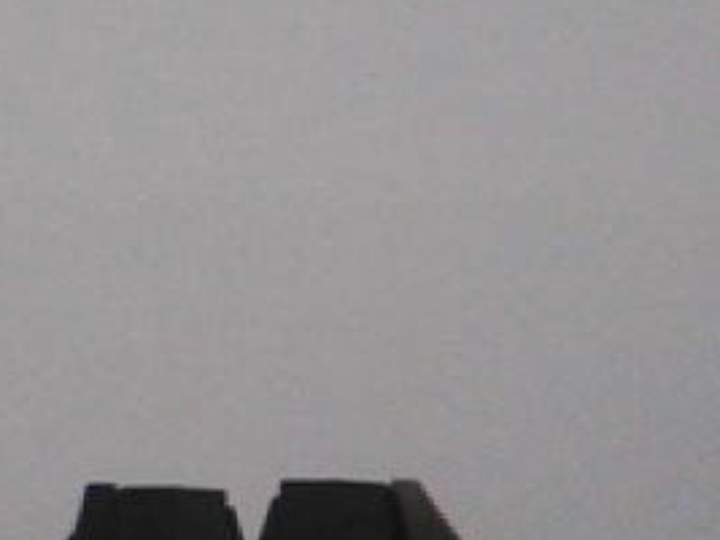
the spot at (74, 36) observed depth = 0.779 m
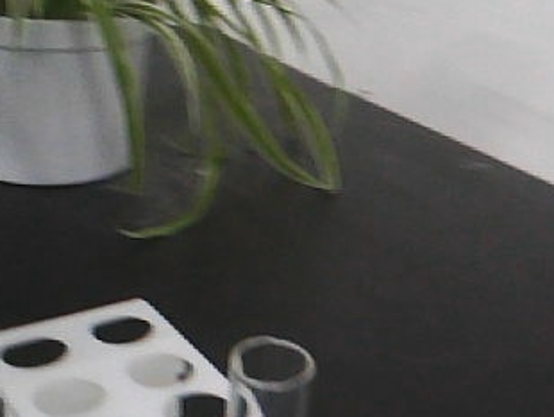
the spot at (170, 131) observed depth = 0.850 m
